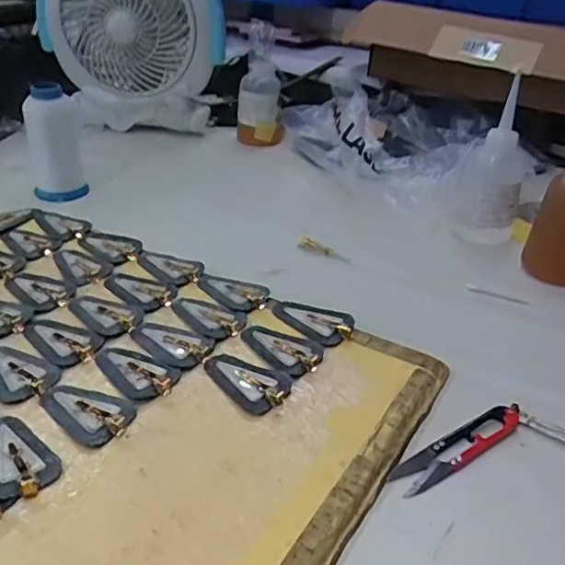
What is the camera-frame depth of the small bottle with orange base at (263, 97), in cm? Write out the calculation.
Opposite edges: (263, 60), (260, 146)
True span across the line of sight ≈ 12.5 cm
Span in pixels = sqrt((263 - 260)^2 + (146 - 60)^2) = 86 px
Focal length ≈ 590 px
Depth = focal length * true span / span in pixels = 590 * 12.5 / 86 = 85.8 cm
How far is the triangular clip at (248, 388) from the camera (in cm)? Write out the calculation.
Opposite edges: (204, 364), (291, 392)
True span across the line of sight ≈ 6.4 cm
Span in pixels = sqrt((291 - 204)^2 + (392 - 364)^2) = 91 px
Depth = focal length * true span / span in pixels = 590 * 6.4 / 91 = 41.5 cm
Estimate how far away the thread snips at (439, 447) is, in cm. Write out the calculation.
Opposite edges: (387, 481), (515, 403)
True span across the line of sight ≈ 9.6 cm
Span in pixels = sqrt((515 - 387)^2 + (481 - 403)^2) = 150 px
Depth = focal length * true span / span in pixels = 590 * 9.6 / 150 = 37.8 cm
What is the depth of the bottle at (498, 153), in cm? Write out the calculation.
Opposite edges: (518, 70), (484, 244)
True span across the line of sight ≈ 18.3 cm
Span in pixels = sqrt((518 - 484)^2 + (244 - 70)^2) = 177 px
Depth = focal length * true span / span in pixels = 590 * 18.3 / 177 = 61.0 cm
